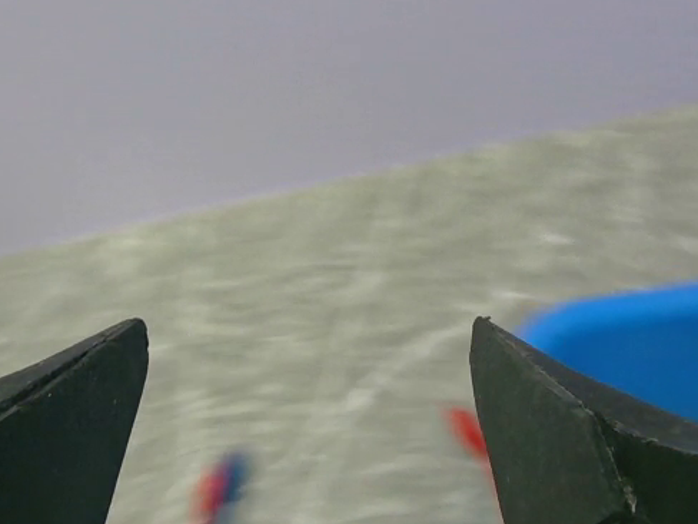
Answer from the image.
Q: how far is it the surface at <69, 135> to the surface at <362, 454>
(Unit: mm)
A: 464 millimetres
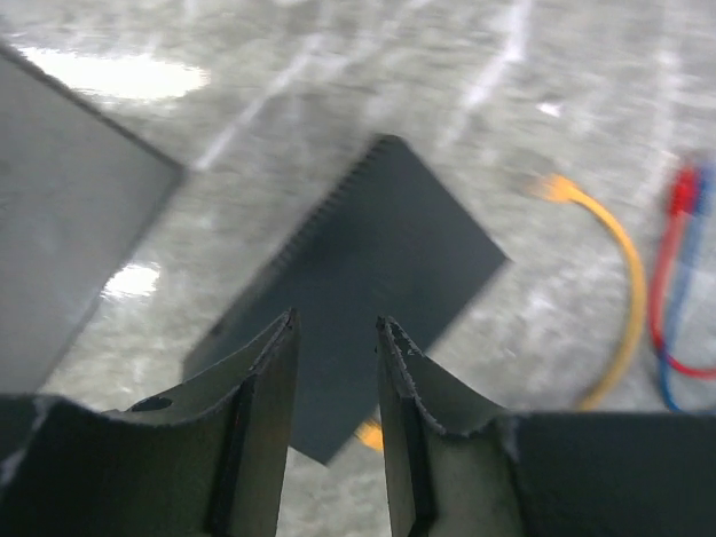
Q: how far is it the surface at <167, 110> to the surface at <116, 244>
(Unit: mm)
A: 64 millimetres
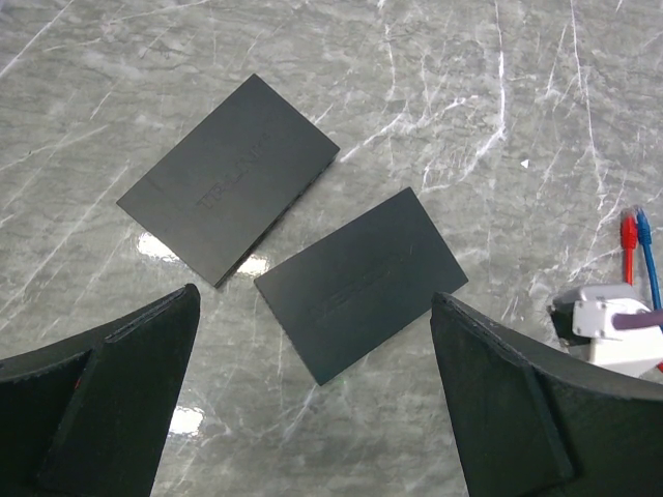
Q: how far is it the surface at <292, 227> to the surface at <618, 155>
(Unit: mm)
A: 374 millimetres
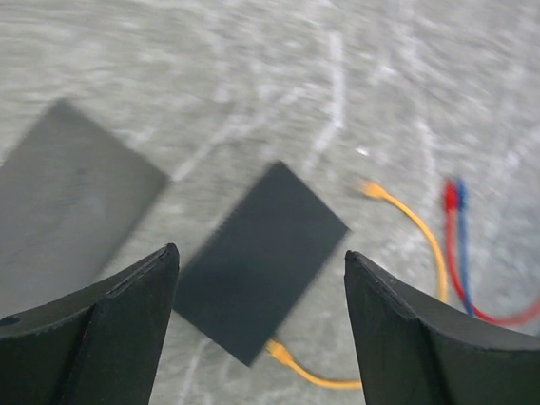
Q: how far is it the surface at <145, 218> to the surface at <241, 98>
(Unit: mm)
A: 141 millimetres
